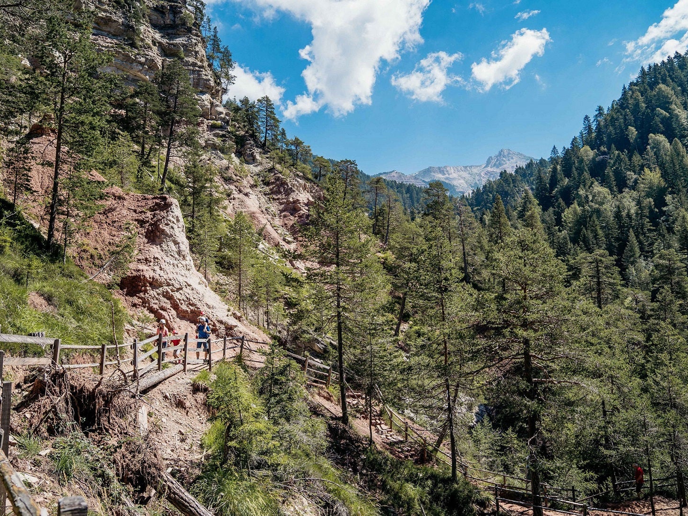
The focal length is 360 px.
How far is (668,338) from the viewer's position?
29.2 meters

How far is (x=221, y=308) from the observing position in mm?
19703

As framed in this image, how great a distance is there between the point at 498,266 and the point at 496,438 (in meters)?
10.3

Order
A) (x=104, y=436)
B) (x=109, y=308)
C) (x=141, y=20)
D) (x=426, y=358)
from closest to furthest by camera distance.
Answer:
1. (x=104, y=436)
2. (x=109, y=308)
3. (x=426, y=358)
4. (x=141, y=20)

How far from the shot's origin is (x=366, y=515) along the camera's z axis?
1121 cm

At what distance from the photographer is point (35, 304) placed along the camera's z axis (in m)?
11.5

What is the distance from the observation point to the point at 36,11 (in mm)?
10769

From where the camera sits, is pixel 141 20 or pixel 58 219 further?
pixel 141 20

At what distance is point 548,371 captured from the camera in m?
15.4

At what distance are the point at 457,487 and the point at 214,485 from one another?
13486mm

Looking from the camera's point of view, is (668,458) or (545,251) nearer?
(545,251)

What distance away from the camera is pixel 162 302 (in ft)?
55.0

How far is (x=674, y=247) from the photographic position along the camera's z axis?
61.8 meters

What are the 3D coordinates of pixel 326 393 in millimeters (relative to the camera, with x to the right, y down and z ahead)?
(-1065, 8080, 21460)

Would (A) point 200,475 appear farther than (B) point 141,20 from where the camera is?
No

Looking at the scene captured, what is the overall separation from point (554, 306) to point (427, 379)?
717 centimetres

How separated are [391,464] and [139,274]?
583 inches

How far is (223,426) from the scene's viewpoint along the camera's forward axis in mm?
9506

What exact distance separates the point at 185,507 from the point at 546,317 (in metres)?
14.1

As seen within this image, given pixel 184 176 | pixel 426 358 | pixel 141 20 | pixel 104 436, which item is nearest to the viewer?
pixel 104 436

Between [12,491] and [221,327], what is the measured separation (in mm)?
16777

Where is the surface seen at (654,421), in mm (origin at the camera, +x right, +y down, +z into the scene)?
(17703, 9353, 21222)

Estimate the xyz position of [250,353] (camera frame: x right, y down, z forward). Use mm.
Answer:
(-4662, 4751, 17717)
